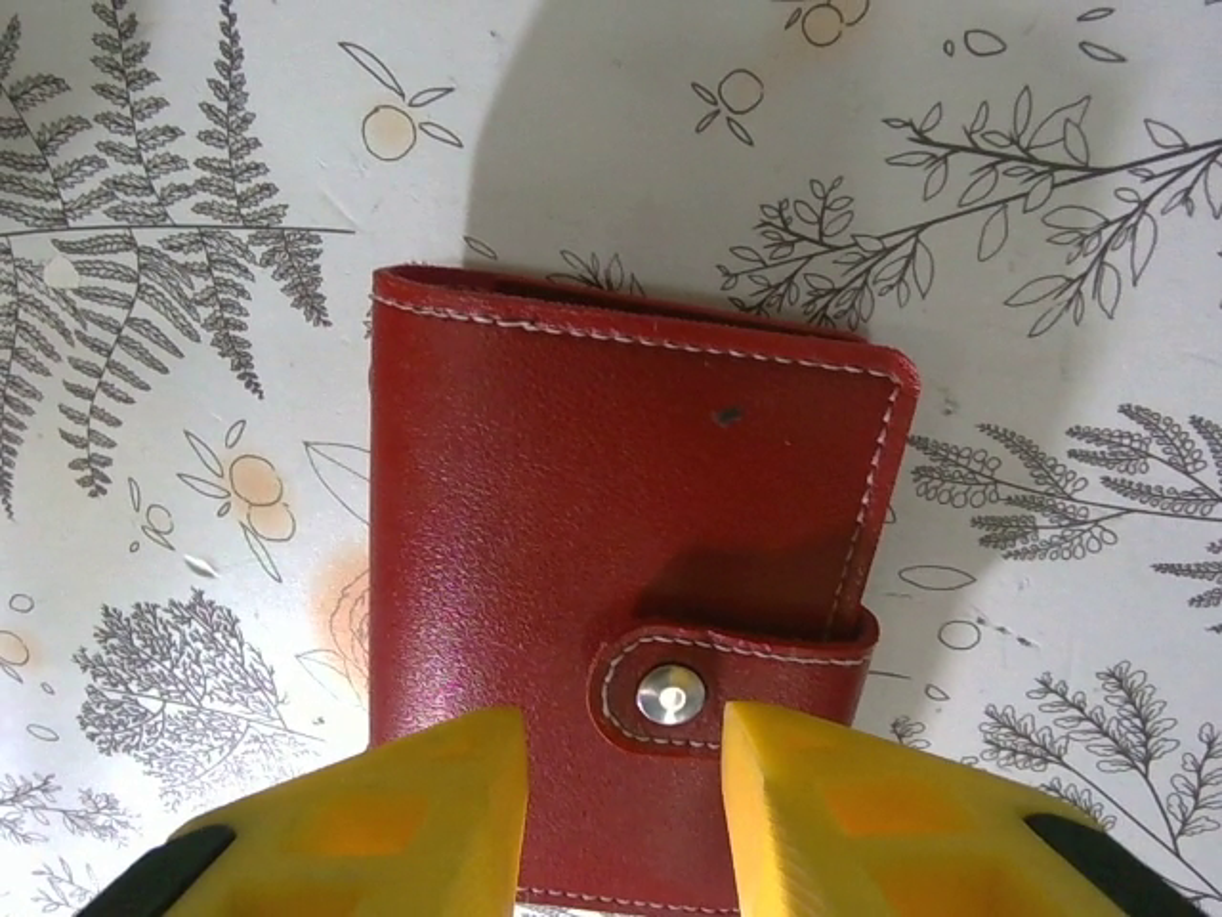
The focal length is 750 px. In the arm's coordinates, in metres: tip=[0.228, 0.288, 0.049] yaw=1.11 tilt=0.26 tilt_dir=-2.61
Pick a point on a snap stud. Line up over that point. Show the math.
Snap stud: pixel (669, 698)
Going straight down, the gripper lands at: (644, 682)
Error right in the picture: about 0.004 m
Error up in the picture: about -0.003 m
Picture right, in the arm's axes = (cos(yaw), sin(yaw)) = (cos(1.11), sin(1.11)) = (0.445, 0.896)
Picture up, in the arm's axes = (-sin(yaw), cos(yaw)) = (-0.896, 0.445)
Move = error right * picture right + error up * picture up = 0.004 * (0.445, 0.896) + (-0.003) * (-0.896, 0.445) = (0.004, 0.002) m
Goal = tip + move = (0.228, 0.288) + (0.004, 0.002) = (0.232, 0.290) m
Length of the move = sqrt(0.004^2 + 0.002^2) = 0.004 m
Already lined up (within 0.02 m)? 0.004 < 0.02, so yes
